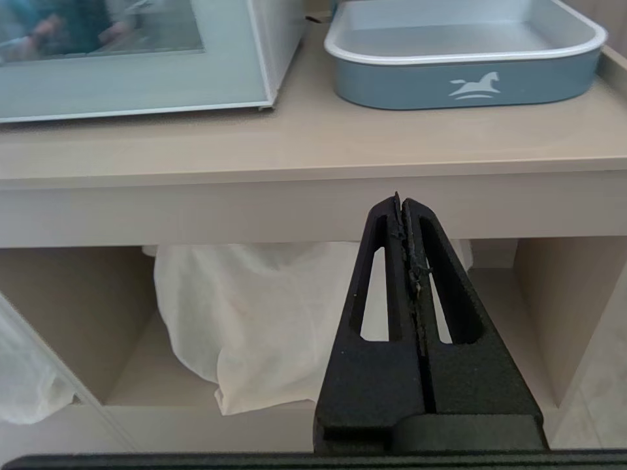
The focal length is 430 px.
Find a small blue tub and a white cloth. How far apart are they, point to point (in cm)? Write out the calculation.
Small blue tub: pixel (530, 38), depth ≈ 66.0 cm
White cloth: pixel (5, 386), depth ≈ 76.9 cm
Gap across the image ≈ 108.5 cm
Depth gap = 76.9 - 66.0 = 10.9 cm
Total distance = √(gap across the image² + depth gap²) = √(108.5² + 10.9²) = 109.0 cm
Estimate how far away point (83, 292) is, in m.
0.724
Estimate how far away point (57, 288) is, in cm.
66.7
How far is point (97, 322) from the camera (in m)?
0.755
